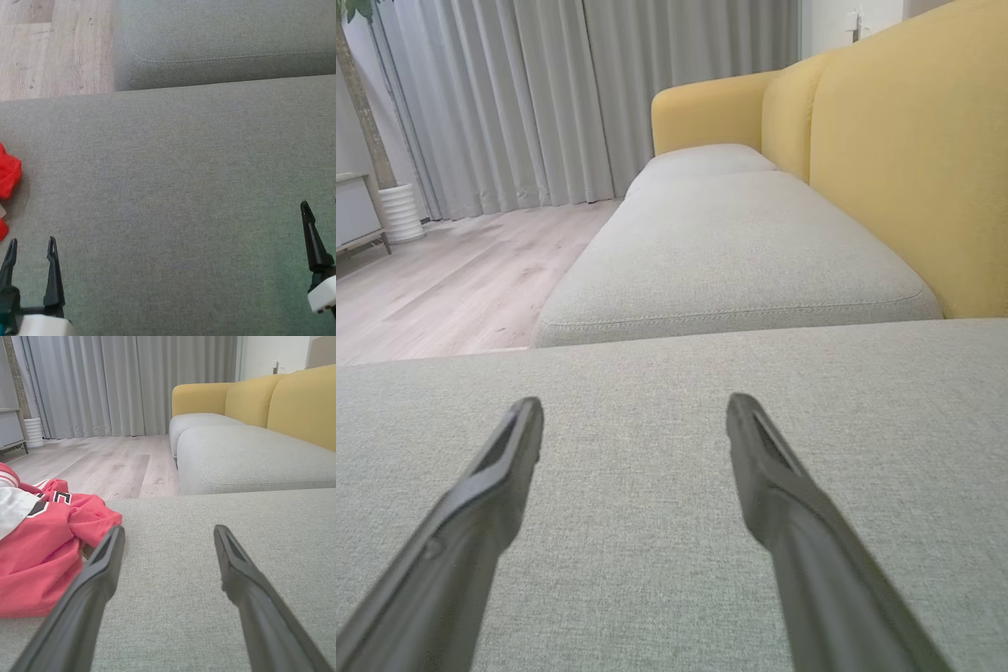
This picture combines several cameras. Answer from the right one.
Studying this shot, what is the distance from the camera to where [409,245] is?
9.891 ft

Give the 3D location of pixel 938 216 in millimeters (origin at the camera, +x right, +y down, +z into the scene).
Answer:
(362, -162, 671)

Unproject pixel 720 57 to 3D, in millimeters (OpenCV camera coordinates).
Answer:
(325, -1901, 3323)

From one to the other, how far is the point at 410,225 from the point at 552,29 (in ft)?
5.541

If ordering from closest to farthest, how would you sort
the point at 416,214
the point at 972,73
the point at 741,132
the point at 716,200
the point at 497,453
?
the point at 497,453 < the point at 972,73 < the point at 716,200 < the point at 741,132 < the point at 416,214

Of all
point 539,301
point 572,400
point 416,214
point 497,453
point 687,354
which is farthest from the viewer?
point 416,214

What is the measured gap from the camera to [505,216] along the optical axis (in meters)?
3.582

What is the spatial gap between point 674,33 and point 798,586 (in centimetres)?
382.8

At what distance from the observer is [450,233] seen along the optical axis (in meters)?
3.283

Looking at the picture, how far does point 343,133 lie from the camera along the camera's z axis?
288.4 centimetres

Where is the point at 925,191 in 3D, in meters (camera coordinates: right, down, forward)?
(0.364, -0.207, 0.713)

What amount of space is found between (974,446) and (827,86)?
1.308m

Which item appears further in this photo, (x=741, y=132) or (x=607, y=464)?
(x=741, y=132)

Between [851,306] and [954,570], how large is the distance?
0.429 m

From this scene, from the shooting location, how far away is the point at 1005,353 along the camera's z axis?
38.2 cm

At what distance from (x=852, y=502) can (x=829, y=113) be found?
1.267 metres

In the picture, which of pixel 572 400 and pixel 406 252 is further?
pixel 406 252

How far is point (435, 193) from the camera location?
3765mm

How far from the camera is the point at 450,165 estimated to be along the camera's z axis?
3.675 meters

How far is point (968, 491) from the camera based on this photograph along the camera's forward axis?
24.6 centimetres

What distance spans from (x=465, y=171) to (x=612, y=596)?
162.51 inches

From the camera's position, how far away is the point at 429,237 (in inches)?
125.29

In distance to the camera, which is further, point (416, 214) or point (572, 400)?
point (416, 214)
